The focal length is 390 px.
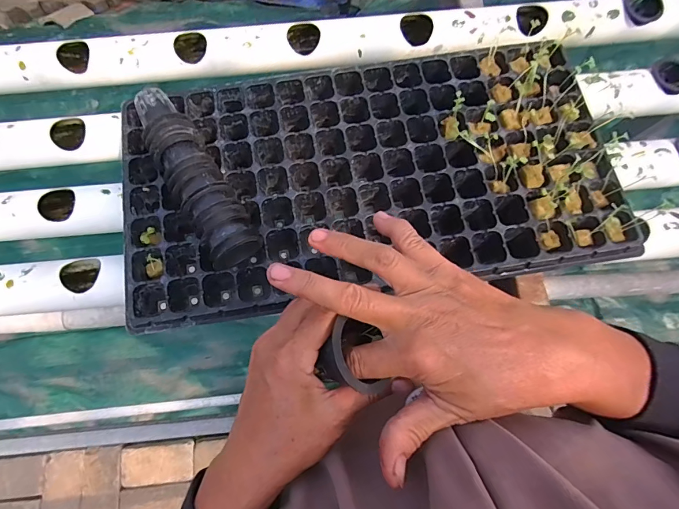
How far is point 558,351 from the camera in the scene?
8.21 inches

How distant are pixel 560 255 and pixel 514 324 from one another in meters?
0.241

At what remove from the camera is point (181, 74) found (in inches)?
20.22

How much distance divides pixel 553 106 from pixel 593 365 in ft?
1.156

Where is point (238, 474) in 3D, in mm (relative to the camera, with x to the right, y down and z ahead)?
(-59, 126, 218)

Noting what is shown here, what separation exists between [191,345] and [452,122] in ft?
3.646

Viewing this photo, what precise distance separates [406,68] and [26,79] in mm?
496

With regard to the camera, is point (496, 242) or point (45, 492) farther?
point (45, 492)

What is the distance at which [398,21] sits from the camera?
1.720 feet

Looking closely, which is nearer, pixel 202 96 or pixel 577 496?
pixel 577 496

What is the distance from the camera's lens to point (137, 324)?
359mm

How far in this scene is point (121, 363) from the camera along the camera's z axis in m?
1.223

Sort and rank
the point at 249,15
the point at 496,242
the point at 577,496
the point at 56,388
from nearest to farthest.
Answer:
the point at 577,496 → the point at 496,242 → the point at 56,388 → the point at 249,15

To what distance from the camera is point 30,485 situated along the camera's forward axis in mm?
1073

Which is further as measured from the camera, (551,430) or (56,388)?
(56,388)

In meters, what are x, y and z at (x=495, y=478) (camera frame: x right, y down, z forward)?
(0.072, 0.104, 0.189)

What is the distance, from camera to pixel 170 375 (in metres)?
1.224

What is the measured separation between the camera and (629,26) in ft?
1.871

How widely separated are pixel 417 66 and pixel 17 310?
529 millimetres

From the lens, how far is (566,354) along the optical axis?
20.8 centimetres

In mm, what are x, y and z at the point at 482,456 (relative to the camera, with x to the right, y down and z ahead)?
(69, 99, 199)

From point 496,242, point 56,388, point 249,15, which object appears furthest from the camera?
point 249,15

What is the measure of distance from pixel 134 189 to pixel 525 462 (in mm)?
408
